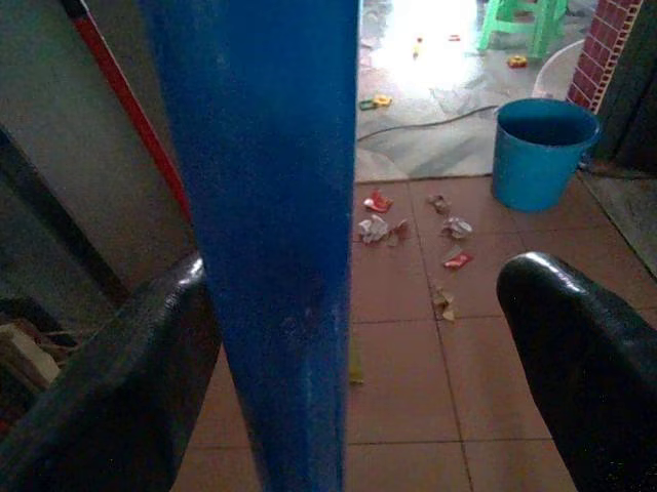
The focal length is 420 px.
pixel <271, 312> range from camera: 67 mm
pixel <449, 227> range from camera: 1226 mm
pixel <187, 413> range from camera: 73 mm
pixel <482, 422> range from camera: 863 mm
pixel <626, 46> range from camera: 1125 mm
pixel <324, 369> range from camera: 81 mm
